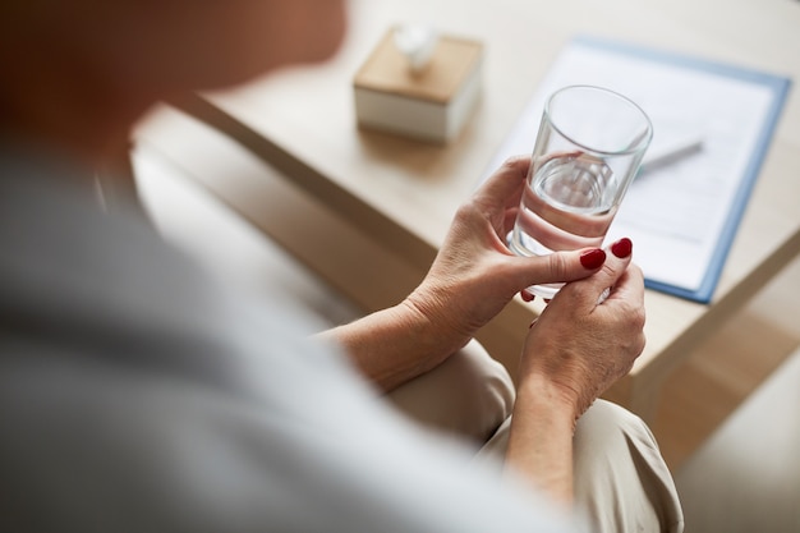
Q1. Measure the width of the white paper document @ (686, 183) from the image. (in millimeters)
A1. About 228 millimeters across.

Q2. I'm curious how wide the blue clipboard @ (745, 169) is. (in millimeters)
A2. Approximately 205 millimeters.

